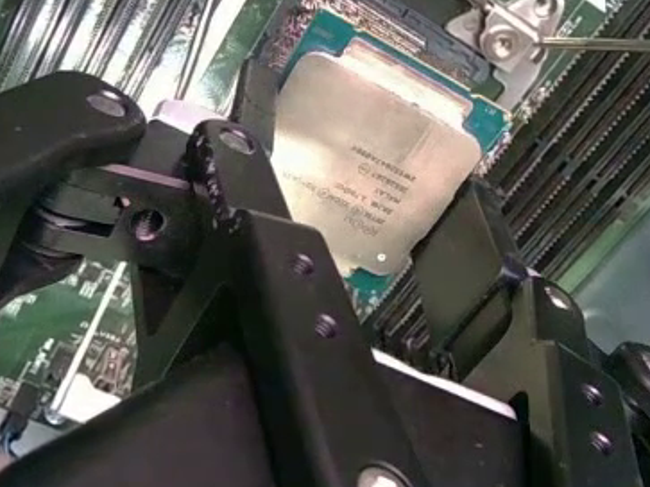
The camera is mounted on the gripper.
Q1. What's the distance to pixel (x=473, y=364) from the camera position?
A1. ~12.3 cm

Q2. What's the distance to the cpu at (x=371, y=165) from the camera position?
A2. ~14.3 cm

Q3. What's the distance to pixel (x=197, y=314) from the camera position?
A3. ~9.3 cm

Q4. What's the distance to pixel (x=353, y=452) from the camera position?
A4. ~6.5 cm

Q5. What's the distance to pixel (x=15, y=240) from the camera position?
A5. ~9.7 cm

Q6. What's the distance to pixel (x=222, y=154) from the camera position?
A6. ~10.5 cm

